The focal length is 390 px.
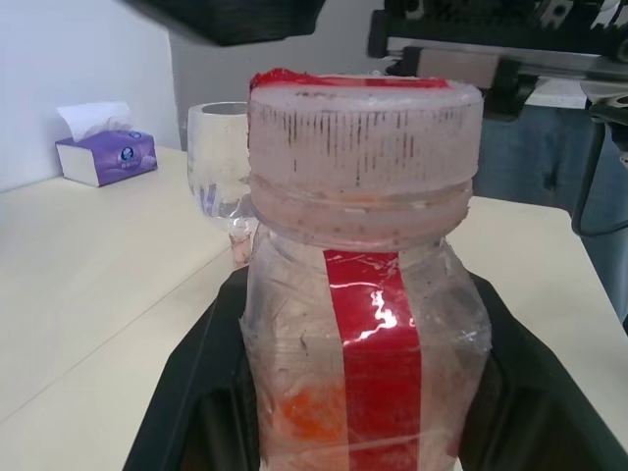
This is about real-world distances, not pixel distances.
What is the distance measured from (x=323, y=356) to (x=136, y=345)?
282 mm

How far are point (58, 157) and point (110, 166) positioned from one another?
0.325 feet

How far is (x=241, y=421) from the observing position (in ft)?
0.200

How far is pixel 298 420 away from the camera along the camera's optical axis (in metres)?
0.061

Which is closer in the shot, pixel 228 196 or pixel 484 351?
pixel 484 351

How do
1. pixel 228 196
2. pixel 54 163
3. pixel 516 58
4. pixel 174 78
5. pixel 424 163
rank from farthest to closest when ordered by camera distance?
pixel 174 78 → pixel 54 163 → pixel 228 196 → pixel 516 58 → pixel 424 163

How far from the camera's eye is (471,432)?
65 mm

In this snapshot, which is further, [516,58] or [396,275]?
[516,58]

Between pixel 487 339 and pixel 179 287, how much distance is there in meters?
0.342

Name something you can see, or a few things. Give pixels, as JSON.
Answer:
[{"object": "wine glass", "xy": [220, 162]}]

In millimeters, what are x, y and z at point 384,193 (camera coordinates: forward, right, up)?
(57, 10, 6)

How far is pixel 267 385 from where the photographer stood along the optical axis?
0.061 metres

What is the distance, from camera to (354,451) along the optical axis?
63mm

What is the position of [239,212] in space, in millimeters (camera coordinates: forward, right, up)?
(269, -52, 17)

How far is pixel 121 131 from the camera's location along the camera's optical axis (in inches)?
24.68

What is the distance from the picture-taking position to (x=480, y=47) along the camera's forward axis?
10.3 centimetres

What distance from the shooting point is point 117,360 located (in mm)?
281

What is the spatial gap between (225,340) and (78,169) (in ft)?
2.109
